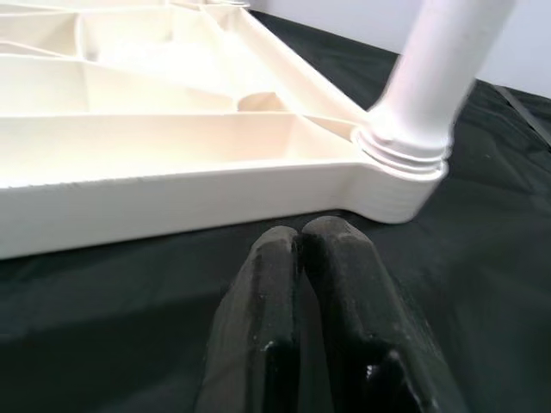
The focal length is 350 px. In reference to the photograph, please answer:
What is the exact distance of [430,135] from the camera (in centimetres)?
17.6

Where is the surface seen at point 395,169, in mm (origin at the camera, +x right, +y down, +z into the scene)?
(62, -17, 180)

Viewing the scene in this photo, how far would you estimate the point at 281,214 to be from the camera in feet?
0.595

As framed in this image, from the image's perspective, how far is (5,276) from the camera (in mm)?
130

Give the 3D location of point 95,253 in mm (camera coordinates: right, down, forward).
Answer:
(-76, 21, 146)

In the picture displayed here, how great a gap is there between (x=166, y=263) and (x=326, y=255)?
0.315 feet

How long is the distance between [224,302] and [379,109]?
0.150 metres

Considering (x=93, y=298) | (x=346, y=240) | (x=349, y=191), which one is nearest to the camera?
(x=346, y=240)

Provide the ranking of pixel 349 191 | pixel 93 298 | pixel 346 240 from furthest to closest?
pixel 349 191
pixel 93 298
pixel 346 240

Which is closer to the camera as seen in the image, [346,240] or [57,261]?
[346,240]

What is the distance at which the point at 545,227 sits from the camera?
0.247 m

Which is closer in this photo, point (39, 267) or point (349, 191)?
point (39, 267)

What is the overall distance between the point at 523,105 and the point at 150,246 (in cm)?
47.6

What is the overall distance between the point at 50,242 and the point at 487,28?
0.200 m

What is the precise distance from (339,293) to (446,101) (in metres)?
0.141

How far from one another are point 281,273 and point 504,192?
0.271 m

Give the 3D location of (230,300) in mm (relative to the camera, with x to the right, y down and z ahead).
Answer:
(-9, 19, 68)

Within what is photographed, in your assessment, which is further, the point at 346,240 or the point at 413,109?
the point at 413,109

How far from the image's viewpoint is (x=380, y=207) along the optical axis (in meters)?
0.191

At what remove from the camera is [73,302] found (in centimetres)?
12.8

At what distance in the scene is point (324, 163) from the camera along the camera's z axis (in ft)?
0.548

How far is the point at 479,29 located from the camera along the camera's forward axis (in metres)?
0.146

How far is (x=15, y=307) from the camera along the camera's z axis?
12.3 cm
